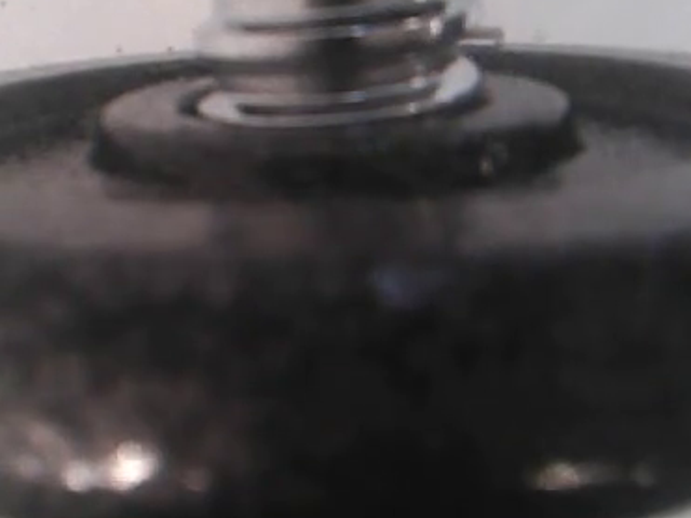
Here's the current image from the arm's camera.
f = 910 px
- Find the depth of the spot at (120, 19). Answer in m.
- Its depth is about 0.131 m.
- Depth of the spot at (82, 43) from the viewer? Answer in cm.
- Maybe 13.0 cm.
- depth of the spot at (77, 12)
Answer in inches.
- Somewhere near 5.1 in.
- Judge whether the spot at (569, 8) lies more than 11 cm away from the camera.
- yes
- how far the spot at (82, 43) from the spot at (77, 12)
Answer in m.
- Somewhere around 0.004 m.
